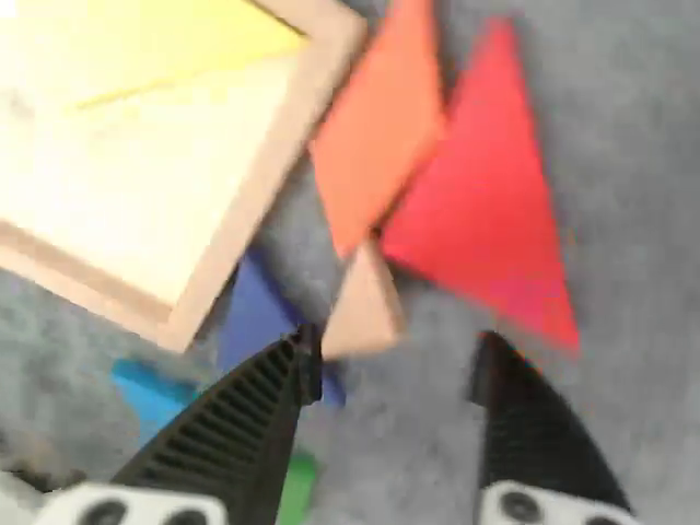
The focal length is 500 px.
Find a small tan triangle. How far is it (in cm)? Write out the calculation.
Pixel: (363, 307)
Edge pixels: (337, 296), (404, 320)
Apparent span = √((404 − 337)² + (320 − 296)²) = 71 px
Actual span ≈ 2.3 cm
Distance from the camera = focal length × actual span / apparent span = 500 × 2.3 / 71 = 16.2 cm
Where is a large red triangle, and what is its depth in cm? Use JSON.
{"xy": [487, 219], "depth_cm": 14.1}
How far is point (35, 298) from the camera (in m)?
0.178
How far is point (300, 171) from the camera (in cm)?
14.9
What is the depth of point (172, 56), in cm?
12.7
